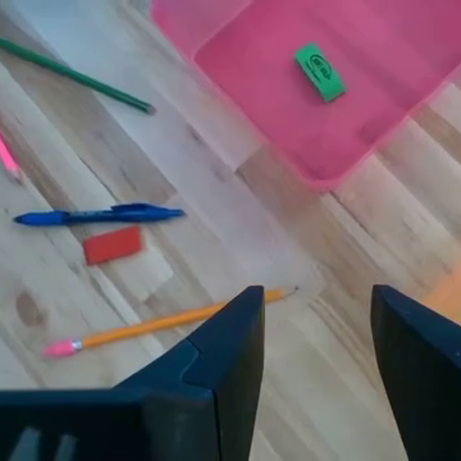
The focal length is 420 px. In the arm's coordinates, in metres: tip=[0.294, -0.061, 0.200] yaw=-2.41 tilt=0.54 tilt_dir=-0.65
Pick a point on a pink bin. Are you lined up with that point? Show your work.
Pink bin: pixel (396, 44)
Spot straight below the gripper: (329, 304)
Gap right in the picture ≈ 0.059 m
Gap up in the picture ≈ 0.212 m
Picture right, in the arm's axes = (cos(yaw), sin(yaw)) = (cos(-2.41), sin(-2.41)) = (-0.744, -0.668)
Picture up, in the arm's axes = (-sin(yaw), cos(yaw)) = (0.668, -0.744)
Move = gap right · picture right + gap up · picture up = 0.059 · (-0.744, -0.668) + 0.212 · (0.668, -0.744) = (0.098, -0.197) m
Goal = tip + move = (0.294, -0.061) + (0.098, -0.197) = (0.392, -0.258) m
Distance to move = √(0.098² + (-0.197)²) = 0.220 m
Lined up (within 0.02 m)? 0.220 ≥ 0.02, so no
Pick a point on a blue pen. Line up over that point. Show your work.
Blue pen: pixel (137, 211)
Spot straight below the gripper: (329, 304)
Gap right in the picture ≈ -0.152 m
Gap up in the picture ≈ 0.072 m
Picture right, in the arm's axes = (cos(yaw), sin(yaw)) = (cos(-2.41), sin(-2.41)) = (-0.744, -0.668)
Picture up, in the arm's axes = (-sin(yaw), cos(yaw)) = (0.668, -0.744)
Move = gap right · picture right + gap up · picture up = -0.152 · (-0.744, -0.668) + 0.072 · (0.668, -0.744) = (0.161, 0.048) m
Goal = tip + move = (0.294, -0.061) + (0.161, 0.048) = (0.455, -0.013) m
Distance to move = √(0.161² + 0.048²) = 0.168 m
Lined up before the move (within 0.02 m)? 0.168 ≥ 0.02, so no
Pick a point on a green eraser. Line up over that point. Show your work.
Green eraser: pixel (319, 71)
Spot straight below the gripper: (329, 304)
Gap right in the picture ≈ -0.006 m
Gap up in the picture ≈ 0.185 m
Picture right, in the arm's axes = (cos(yaw), sin(yaw)) = (cos(-2.41), sin(-2.41)) = (-0.744, -0.668)
Picture up, in the arm's axes = (-sin(yaw), cos(yaw)) = (0.668, -0.744)
Move = gap right · picture right + gap up · picture up = -0.006 · (-0.744, -0.668) + 0.185 · (0.668, -0.744) = (0.128, -0.134) m
Goal = tip + move = (0.294, -0.061) + (0.128, -0.134) = (0.422, -0.195) m
Distance to move = √(0.128² + (-0.134)²) = 0.185 m
Lined up before the move (within 0.02 m)? 0.185 ≥ 0.02, so no
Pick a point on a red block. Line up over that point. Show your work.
Red block: pixel (112, 245)
Spot straight below the gripper: (329, 304)
Gap right in the picture ≈ -0.172 m
Gap up in the picture ≈ 0.046 m
Picture right, in the arm's axes = (cos(yaw), sin(yaw)) = (cos(-2.41), sin(-2.41)) = (-0.744, -0.668)
Picture up, in the arm's axes = (-sin(yaw), cos(yaw)) = (0.668, -0.744)
Move = gap right · picture right + gap up · picture up = -0.172 · (-0.744, -0.668) + 0.046 · (0.668, -0.744) = (0.159, 0.081) m
Goal = tip + move = (0.294, -0.061) + (0.159, 0.081) = (0.453, 0.020) m
Distance to move = √(0.159² + 0.081²) = 0.178 m
Lined up before the move (within 0.02 m)? 0.178 ≥ 0.02, so no
